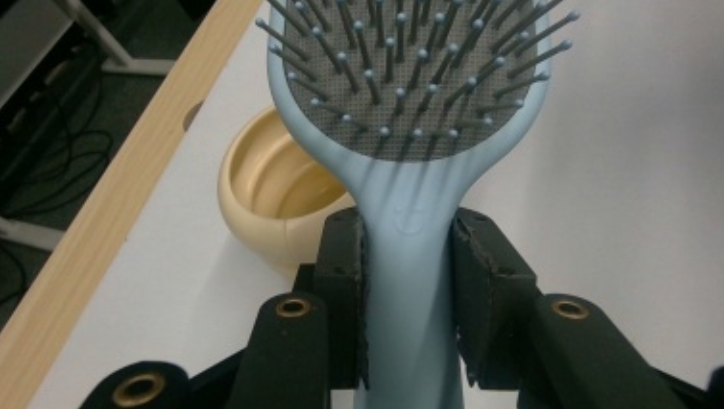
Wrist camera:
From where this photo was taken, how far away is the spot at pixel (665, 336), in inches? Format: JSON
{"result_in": 8.7}

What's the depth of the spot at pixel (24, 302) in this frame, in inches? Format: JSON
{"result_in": 14.7}

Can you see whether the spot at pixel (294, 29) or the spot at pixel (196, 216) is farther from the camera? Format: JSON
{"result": "spot at pixel (196, 216)"}

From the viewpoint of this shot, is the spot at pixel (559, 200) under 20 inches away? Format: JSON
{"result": true}

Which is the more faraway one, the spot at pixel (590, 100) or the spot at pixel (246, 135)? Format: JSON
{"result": "spot at pixel (590, 100)"}

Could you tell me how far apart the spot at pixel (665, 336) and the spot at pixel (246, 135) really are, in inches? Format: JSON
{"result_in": 10.1}

